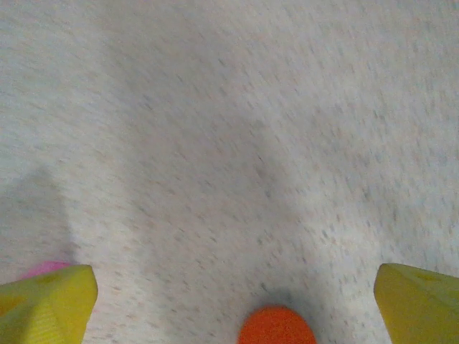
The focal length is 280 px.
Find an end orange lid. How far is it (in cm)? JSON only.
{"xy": [273, 324], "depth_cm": 18.5}
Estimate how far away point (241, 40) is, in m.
0.271
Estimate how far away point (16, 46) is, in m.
0.301
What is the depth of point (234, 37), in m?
0.273
